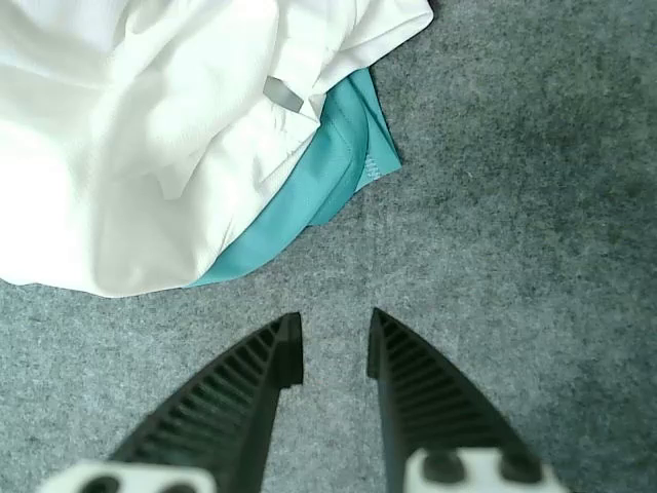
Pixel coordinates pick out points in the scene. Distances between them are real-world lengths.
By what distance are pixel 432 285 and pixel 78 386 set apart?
230 millimetres

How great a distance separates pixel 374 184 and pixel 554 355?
128 millimetres

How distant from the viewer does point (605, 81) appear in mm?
227

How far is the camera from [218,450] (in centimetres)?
8.1

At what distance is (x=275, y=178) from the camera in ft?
0.725

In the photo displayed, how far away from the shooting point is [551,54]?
23.1 cm

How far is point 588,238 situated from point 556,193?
0.027 metres

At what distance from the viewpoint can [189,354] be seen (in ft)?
0.915

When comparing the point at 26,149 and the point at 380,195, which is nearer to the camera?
the point at 26,149

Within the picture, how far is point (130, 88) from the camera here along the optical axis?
0.619 feet

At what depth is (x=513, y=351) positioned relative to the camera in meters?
0.242

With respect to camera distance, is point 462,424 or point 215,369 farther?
point 215,369

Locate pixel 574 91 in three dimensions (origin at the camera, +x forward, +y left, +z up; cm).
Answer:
(23.0, -12.2, 7.7)

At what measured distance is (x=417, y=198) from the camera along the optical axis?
24.7 centimetres

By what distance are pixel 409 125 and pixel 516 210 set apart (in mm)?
71

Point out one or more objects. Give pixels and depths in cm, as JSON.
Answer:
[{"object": "teal shirt", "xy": [329, 175], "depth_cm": 22.7}]

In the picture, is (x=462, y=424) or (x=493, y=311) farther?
(x=493, y=311)

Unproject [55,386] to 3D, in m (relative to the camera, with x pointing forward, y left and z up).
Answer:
(0.299, 0.175, -0.089)
